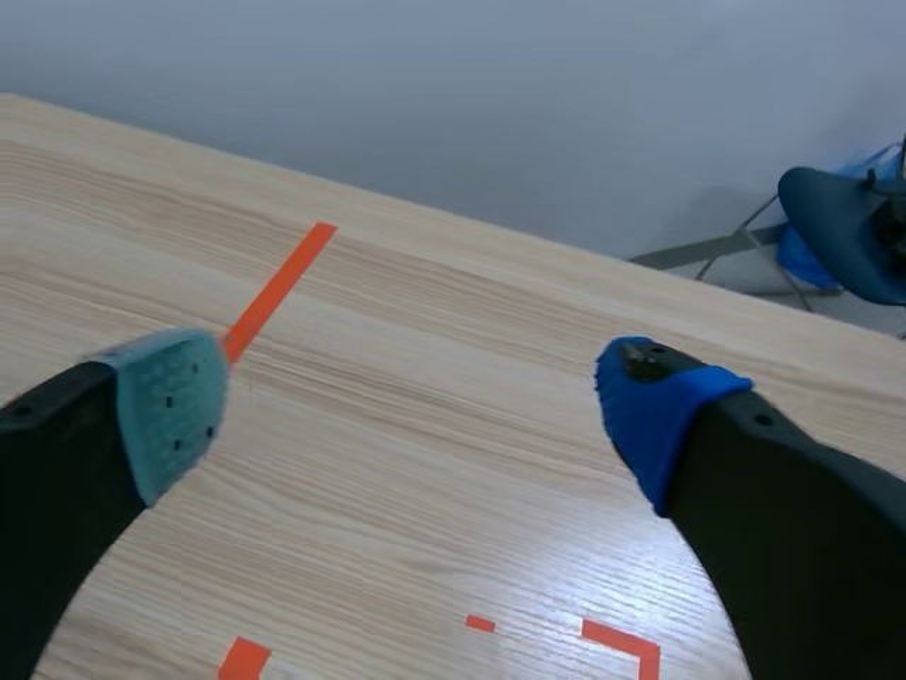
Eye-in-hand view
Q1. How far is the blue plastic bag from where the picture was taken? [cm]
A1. The blue plastic bag sits about 140.8 cm away.

